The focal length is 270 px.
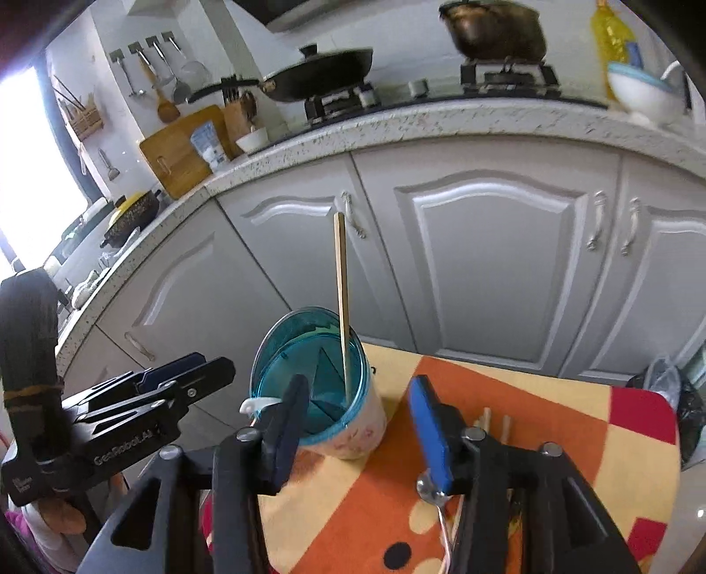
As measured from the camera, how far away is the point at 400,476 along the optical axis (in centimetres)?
25.4

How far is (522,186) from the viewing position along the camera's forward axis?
321 millimetres

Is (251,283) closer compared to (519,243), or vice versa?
(519,243)

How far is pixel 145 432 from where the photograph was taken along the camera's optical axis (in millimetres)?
81

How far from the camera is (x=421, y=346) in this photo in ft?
2.61

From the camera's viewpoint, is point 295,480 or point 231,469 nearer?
point 231,469

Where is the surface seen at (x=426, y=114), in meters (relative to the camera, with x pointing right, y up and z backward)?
(0.095, 0.265, -0.284)

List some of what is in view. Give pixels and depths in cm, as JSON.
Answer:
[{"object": "metal utensil", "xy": [440, 522], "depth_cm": 20.4}]

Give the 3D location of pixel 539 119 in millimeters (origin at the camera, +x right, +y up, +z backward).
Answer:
(228, 240, -212)

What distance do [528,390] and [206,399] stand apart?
2.622ft

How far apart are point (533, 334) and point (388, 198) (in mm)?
447

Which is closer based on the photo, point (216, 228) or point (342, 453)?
point (342, 453)

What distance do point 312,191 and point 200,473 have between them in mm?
532

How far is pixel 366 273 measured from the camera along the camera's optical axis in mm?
641

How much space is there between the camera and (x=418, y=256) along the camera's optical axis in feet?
1.74

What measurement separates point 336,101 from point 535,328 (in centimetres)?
75.2

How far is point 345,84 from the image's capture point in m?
0.50

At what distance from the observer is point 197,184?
30.55 inches
